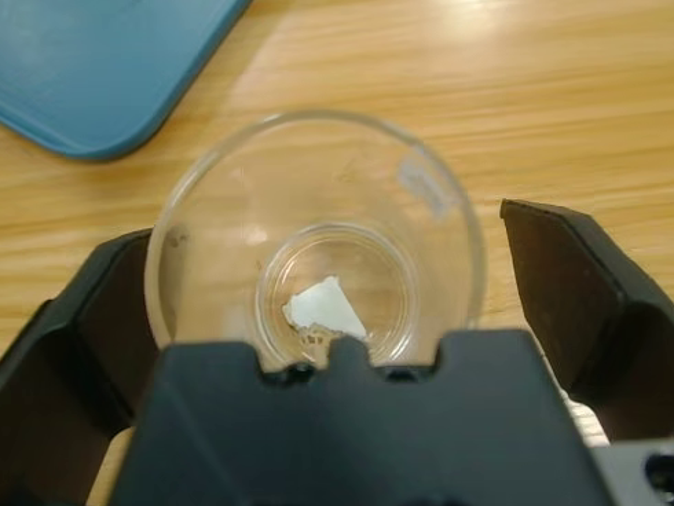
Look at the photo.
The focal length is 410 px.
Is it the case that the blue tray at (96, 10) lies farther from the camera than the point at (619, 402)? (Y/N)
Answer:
Y
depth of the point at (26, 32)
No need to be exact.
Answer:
I'd estimate 8 inches.
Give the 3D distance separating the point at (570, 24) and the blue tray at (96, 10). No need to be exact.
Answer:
Close to 9 inches.
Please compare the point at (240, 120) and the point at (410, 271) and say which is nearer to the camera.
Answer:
It's the point at (410, 271).
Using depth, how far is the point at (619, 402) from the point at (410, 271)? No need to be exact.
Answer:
I get 4 inches.
